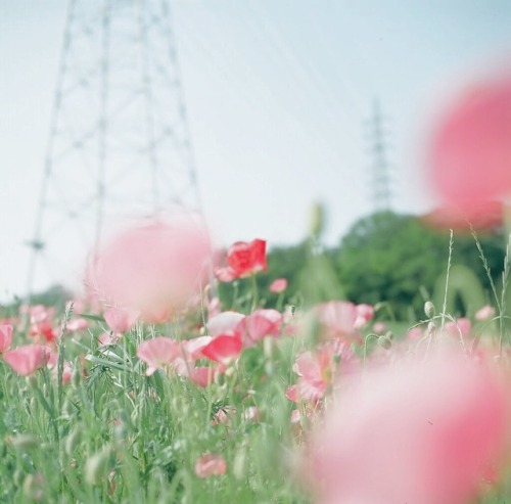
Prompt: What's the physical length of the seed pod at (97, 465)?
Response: 2.5 cm

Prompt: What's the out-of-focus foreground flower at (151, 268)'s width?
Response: 7.1 cm

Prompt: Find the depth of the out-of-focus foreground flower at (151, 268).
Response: 60.8 cm

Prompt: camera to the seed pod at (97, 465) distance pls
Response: 63.4 cm

